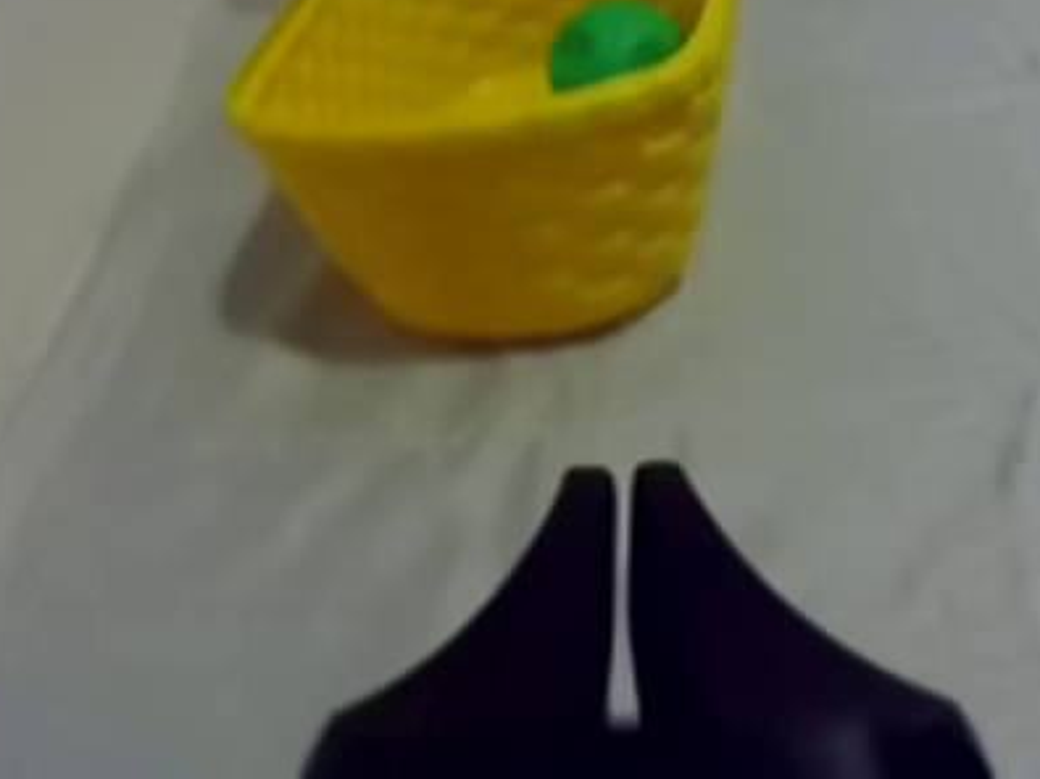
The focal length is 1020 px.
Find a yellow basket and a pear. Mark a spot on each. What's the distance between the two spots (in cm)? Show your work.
Yellow basket: at (472, 185), depth ≈ 34.3 cm
Pear: at (614, 43), depth ≈ 46.6 cm
Gap across the image ≈ 9.5 cm
Depth gap = 46.6 − 34.3 = 12.3 cm
Straight-line distance = √(gap across the image² + depth gap²) = √(9.5² + 12.3²) = 15.5 cm
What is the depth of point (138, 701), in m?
0.313
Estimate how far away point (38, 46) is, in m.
0.487
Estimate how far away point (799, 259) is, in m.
0.420
